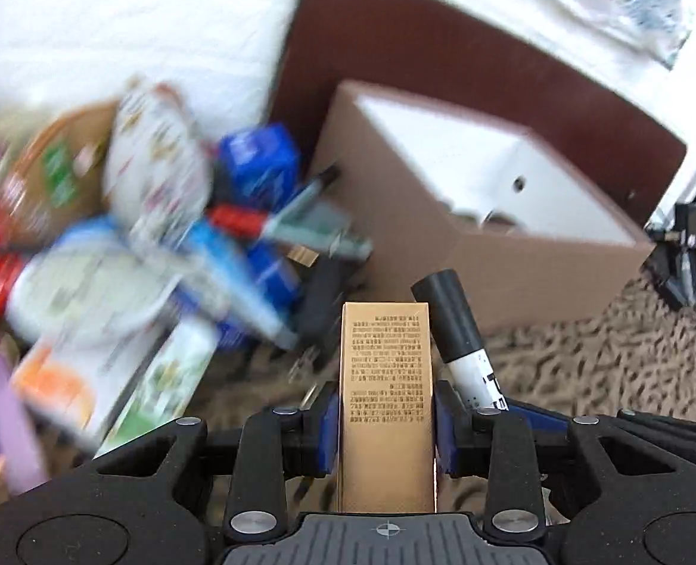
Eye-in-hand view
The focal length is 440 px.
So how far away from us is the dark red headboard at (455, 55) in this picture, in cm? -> 48.0 cm.
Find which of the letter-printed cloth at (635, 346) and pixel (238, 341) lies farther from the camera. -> My answer is the letter-printed cloth at (635, 346).
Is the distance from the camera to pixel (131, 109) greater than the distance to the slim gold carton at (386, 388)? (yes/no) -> Yes.
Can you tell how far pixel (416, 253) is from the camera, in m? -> That's 0.328 m.
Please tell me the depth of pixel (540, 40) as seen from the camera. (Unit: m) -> Depth: 0.516 m.
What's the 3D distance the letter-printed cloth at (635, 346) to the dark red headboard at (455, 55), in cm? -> 42.8 cm
